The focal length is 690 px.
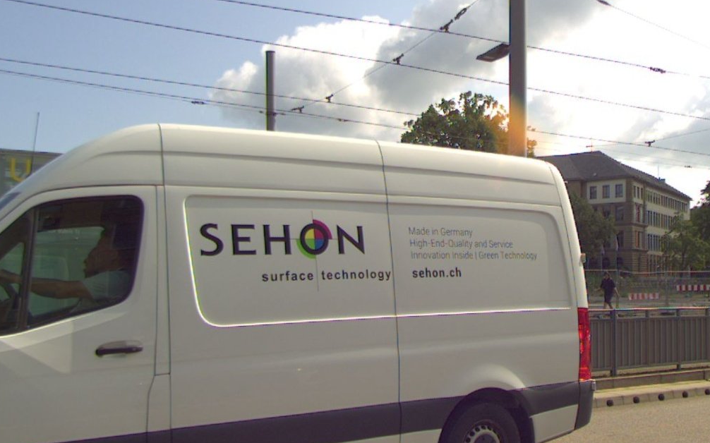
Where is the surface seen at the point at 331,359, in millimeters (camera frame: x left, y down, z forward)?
(153, 865, 4523)

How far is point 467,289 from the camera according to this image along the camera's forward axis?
511cm

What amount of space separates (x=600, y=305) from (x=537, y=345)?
0.81 m

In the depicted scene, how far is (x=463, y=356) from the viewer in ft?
16.5

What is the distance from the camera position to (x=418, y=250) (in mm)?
4998

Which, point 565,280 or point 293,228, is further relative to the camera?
point 565,280

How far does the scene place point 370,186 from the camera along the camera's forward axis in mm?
4950

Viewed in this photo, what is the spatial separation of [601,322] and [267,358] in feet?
9.52

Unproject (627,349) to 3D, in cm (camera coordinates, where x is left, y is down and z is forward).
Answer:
(-232, 105, 573)

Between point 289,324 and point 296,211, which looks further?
point 296,211

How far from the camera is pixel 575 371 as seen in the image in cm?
545

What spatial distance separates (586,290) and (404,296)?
1.78 meters

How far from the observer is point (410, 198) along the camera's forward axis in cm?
509

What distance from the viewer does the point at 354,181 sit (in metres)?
4.93

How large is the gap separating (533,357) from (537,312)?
1.13ft

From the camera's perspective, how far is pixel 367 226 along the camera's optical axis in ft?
15.9

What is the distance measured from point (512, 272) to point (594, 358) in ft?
3.38

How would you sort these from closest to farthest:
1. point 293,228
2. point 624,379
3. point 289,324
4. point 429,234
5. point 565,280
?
point 289,324 → point 293,228 → point 429,234 → point 565,280 → point 624,379

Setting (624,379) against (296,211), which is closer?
(296,211)

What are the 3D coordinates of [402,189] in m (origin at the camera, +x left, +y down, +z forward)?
(-0.35, -0.22, 5.08)

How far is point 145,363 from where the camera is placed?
414cm

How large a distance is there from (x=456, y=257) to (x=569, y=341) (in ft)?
3.99

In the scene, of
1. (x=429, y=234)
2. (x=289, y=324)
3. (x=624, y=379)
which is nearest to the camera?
(x=289, y=324)
